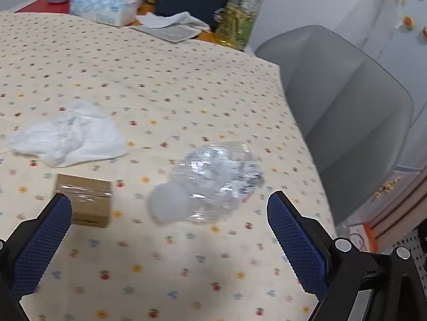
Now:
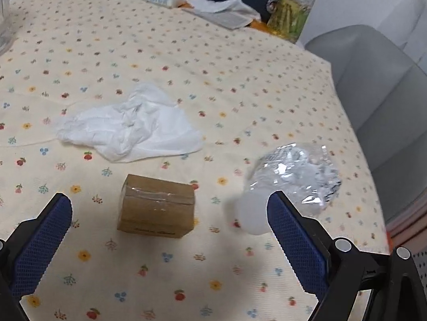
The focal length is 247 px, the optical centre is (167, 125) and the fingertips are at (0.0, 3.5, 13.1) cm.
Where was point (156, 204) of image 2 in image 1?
[80, 197]
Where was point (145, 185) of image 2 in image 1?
[71, 182]
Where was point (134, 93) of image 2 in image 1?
[70, 109]
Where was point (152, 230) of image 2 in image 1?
[79, 219]
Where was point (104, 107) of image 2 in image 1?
[47, 122]
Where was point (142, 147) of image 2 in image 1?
[75, 154]
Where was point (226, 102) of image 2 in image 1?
[158, 111]
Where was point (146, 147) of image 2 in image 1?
[79, 154]
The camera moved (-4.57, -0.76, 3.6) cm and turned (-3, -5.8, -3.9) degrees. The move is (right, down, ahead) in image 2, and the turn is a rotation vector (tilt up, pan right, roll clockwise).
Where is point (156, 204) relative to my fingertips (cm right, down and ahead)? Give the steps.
Same point in image 1: (80, 197)
Lens distortion: too large to triangulate
Depth by eye ≈ 14.4 cm
Right of the camera = (x - centre x) × depth / focal length = (156 - 167) × 14.4 / 247 = -0.6 cm
Down from the camera = (y - centre y) × depth / focal length = (204 - 125) × 14.4 / 247 = 4.6 cm
Offset = (right, down, depth) - fingertips = (-0.6, 4.6, 14.4) - (0.0, 3.5, 13.1) = (-0.6, 1.1, 1.3) cm
Is that point where the fingertips would close? maybe
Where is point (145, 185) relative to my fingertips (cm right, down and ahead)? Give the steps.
Same point in image 1: (71, 182)
Lens distortion: too large to triangulate
Depth by eye ≈ 14.9 cm
Right of the camera = (x - centre x) × depth / focal length = (145 - 167) × 14.9 / 247 = -1.3 cm
Down from the camera = (y - centre y) × depth / focal length = (185 - 125) × 14.9 / 247 = 3.6 cm
Offset = (right, down, depth) - fingertips = (-1.3, 3.6, 14.9) - (0.0, 3.5, 13.1) = (-1.3, 0.1, 1.8) cm
Is that point where the fingertips would close? no
